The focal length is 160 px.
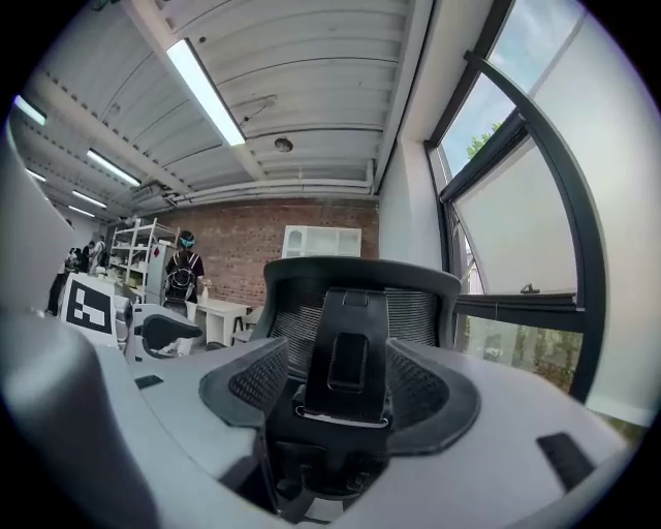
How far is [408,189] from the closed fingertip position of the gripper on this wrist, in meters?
1.40

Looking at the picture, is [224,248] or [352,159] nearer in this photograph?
[352,159]

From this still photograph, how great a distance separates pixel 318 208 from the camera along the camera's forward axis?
7.969 feet

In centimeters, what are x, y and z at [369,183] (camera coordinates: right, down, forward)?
(51.8, -106.9, 196.1)

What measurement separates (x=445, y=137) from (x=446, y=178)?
409mm

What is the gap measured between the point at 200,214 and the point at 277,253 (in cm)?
208.3

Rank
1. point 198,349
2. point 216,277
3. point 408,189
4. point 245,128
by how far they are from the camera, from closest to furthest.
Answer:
point 408,189 < point 245,128 < point 198,349 < point 216,277

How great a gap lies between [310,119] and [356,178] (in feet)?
3.73

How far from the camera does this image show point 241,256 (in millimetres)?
2387

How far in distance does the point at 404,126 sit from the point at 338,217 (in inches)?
59.38

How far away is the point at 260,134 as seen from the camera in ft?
5.28

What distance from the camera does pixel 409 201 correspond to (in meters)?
1.15

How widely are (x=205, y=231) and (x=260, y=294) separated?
1784mm

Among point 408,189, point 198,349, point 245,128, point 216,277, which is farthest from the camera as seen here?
point 216,277

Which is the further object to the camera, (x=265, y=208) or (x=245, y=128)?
(x=265, y=208)

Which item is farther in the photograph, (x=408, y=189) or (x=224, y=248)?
(x=224, y=248)

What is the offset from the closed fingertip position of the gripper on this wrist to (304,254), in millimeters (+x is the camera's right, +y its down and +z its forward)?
(-339, -145, 1870)

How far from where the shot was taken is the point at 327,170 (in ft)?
7.53

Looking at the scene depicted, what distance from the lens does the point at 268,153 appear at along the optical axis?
194.1 centimetres

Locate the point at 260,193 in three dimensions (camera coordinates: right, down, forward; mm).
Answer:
(-1172, -1136, 2351)

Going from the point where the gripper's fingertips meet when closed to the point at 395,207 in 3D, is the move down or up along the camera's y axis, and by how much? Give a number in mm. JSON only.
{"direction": "up", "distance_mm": 632}

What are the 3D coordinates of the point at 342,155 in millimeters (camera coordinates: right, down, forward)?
(160, -1515, 1967)

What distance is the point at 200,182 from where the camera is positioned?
2454 mm

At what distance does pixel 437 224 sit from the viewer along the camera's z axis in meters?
1.10

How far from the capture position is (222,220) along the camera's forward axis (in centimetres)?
253.9

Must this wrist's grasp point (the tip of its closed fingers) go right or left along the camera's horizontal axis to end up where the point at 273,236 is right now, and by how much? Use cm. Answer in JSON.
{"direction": "left", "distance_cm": 92.5}

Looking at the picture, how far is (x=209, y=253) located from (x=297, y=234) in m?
1.87
